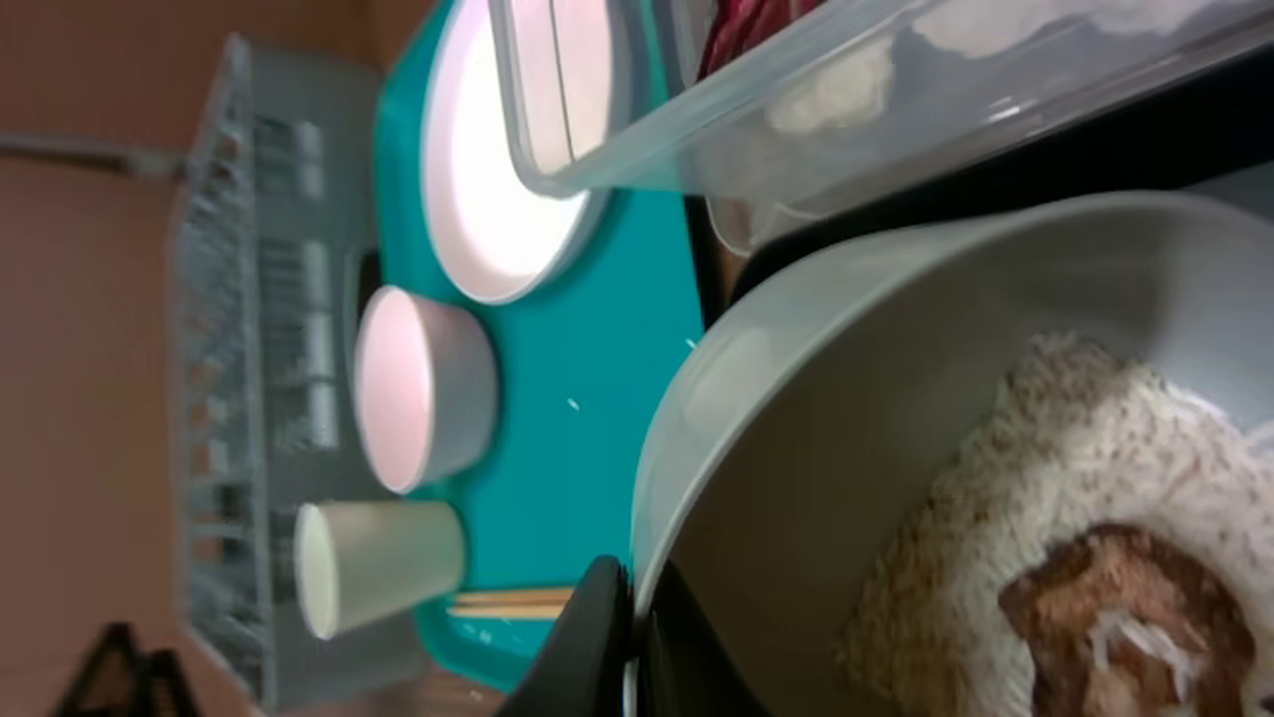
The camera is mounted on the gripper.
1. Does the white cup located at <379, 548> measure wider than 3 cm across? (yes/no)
yes
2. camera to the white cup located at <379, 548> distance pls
36.5 cm
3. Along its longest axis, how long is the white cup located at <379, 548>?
9.8 cm
